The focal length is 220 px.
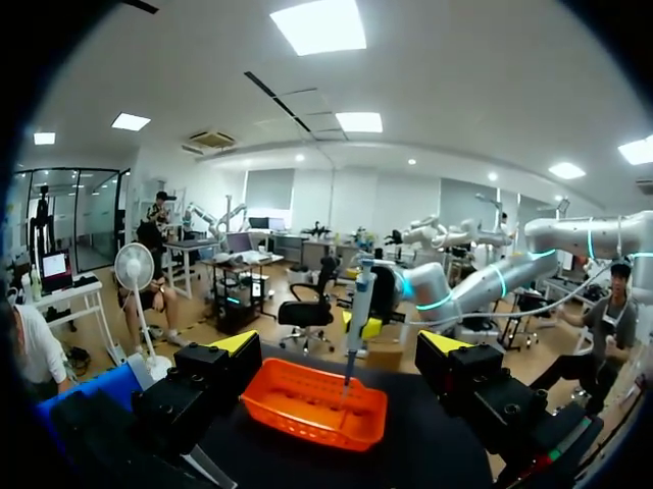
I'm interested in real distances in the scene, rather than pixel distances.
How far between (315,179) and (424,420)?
5310 millimetres

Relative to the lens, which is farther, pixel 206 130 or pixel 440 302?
pixel 206 130

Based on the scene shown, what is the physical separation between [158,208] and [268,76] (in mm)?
2961

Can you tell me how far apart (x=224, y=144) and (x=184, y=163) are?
1.37m

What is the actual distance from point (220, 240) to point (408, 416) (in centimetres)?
274.0

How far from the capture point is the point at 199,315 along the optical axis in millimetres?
2136

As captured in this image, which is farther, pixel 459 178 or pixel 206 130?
pixel 459 178

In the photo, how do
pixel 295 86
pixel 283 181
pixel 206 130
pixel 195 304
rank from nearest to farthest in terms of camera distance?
1. pixel 295 86
2. pixel 195 304
3. pixel 206 130
4. pixel 283 181

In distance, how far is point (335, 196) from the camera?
508.6cm

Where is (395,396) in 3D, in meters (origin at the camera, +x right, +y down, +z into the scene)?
(0.152, 0.369, 0.461)

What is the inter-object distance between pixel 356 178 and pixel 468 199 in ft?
9.23

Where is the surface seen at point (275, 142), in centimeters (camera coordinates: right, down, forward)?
(-114.2, -213.0, 357.4)

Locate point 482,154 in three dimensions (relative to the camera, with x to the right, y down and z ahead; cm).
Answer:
(251.2, -174.3, 282.6)

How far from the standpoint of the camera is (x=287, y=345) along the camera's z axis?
1.88 meters

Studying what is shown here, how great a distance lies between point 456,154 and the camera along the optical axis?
298.2cm

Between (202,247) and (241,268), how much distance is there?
145.6 centimetres

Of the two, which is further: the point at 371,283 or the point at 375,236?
the point at 375,236

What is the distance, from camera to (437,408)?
403 mm

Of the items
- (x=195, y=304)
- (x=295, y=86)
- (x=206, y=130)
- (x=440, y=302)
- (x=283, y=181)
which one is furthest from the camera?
(x=283, y=181)

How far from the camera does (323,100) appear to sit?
6.807 feet

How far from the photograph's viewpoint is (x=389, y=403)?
1.430 feet

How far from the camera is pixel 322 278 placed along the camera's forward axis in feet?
6.18

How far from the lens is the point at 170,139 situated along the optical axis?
2.64 metres
